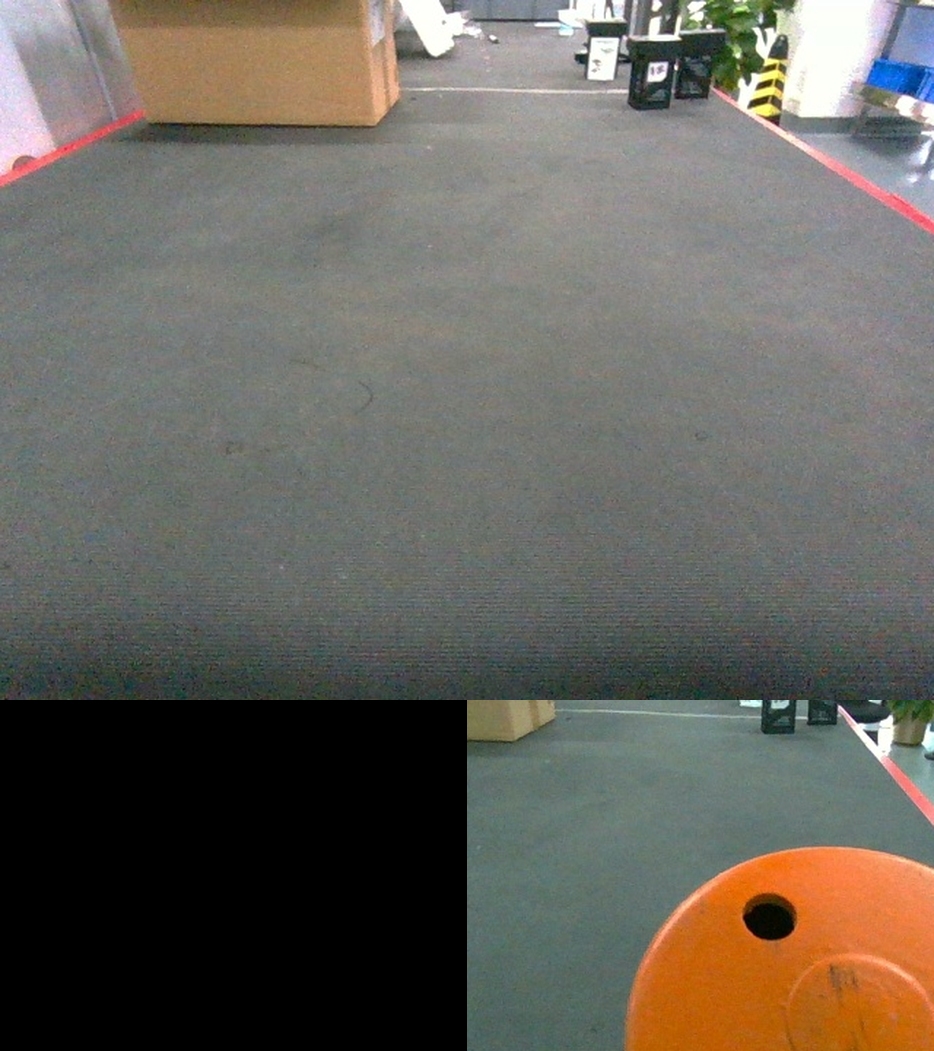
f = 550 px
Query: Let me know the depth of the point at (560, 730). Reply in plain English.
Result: Somewhere near 129.5 cm.
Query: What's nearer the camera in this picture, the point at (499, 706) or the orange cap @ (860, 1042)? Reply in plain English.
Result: The orange cap @ (860, 1042) is in front.
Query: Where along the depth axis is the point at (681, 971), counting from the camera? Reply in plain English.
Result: Maybe 7.7 cm.
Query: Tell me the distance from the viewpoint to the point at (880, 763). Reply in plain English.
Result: The point at (880, 763) sits about 109.6 cm away.
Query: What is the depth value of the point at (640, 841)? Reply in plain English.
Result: The camera is 73.7 cm from the point at (640, 841).
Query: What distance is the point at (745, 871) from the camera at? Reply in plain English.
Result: Close to 8.1 cm.
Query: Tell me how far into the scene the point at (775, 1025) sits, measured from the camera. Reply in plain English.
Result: Its depth is about 7.3 cm.
